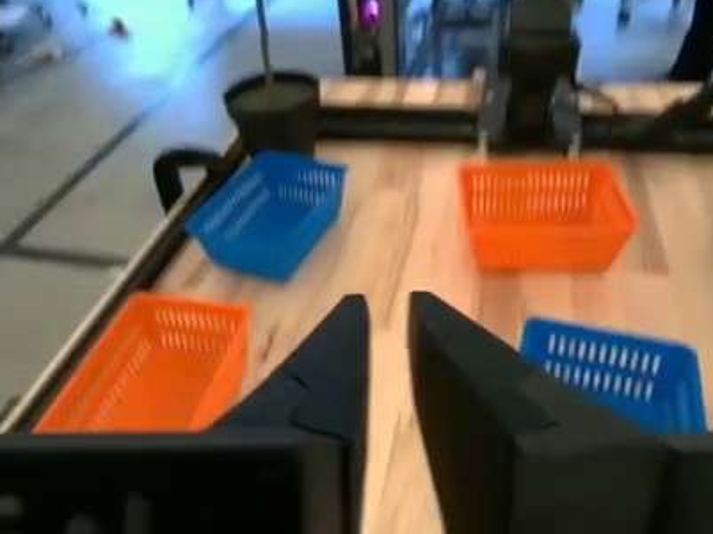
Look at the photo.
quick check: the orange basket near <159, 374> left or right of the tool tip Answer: left
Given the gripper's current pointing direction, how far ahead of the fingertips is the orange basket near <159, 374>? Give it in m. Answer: 0.312
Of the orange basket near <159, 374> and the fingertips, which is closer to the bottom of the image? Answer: the orange basket near <159, 374>
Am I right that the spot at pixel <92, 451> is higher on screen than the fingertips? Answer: no
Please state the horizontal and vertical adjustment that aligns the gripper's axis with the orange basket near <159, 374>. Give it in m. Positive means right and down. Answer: -0.157, 0.231
